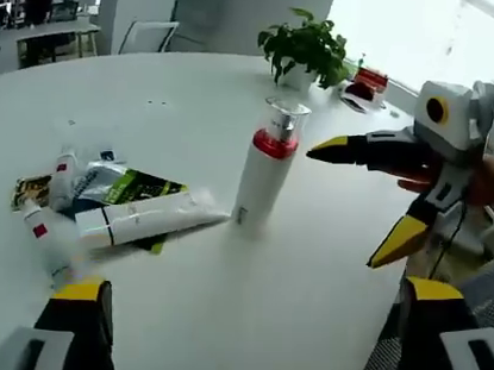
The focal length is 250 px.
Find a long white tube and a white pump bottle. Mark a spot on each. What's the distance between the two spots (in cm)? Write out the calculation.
Long white tube: at (154, 219), depth ≈ 25.5 cm
White pump bottle: at (266, 170), depth ≈ 24.7 cm
Offset across the image ≈ 13.3 cm
Depth offset = 25.5 − 24.7 = 0.8 cm
Total distance = √(offset across the image² + depth offset²) = √(13.3² + 0.8²) = 13.3 cm
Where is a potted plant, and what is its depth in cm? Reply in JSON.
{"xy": [306, 51], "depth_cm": 85.2}
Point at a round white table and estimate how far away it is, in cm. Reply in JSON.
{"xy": [231, 361], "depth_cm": 17.3}
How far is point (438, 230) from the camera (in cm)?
15.5
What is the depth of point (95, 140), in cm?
37.2
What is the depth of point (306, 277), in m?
0.274
